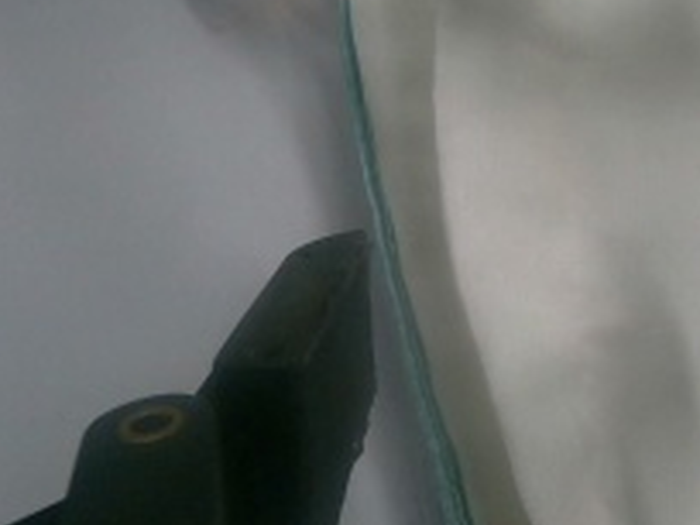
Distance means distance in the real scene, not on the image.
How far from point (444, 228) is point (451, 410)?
0.030 metres

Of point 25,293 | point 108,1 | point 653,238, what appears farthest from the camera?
point 108,1

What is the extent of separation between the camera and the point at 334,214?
16.9cm

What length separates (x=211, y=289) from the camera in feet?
0.544

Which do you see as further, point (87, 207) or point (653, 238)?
point (87, 207)

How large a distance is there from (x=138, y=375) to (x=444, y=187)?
7.5cm

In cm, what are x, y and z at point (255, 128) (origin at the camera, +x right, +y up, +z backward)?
(-2.1, 3.1, -18.1)

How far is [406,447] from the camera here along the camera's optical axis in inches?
5.75

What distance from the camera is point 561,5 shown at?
12.9 cm

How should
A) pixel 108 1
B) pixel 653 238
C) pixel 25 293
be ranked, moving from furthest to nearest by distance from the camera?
pixel 108 1 → pixel 25 293 → pixel 653 238

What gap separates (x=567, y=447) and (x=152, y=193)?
11.1 cm

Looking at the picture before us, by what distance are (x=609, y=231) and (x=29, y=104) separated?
14.2 cm

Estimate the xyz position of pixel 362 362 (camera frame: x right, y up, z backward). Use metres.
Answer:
(0.002, -0.012, -0.091)

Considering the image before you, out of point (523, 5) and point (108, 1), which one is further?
point (108, 1)

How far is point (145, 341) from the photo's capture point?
0.163 m

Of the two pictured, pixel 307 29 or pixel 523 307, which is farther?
pixel 307 29

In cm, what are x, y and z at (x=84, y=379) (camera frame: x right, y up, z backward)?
(-5.2, -2.3, -16.2)

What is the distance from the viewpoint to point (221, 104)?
0.185 m

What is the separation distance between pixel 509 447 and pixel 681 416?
0.026 metres

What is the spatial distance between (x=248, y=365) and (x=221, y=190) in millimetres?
108

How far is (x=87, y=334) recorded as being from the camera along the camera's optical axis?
0.166 meters

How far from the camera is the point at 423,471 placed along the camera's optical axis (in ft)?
0.472

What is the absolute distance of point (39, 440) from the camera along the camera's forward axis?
0.158 m
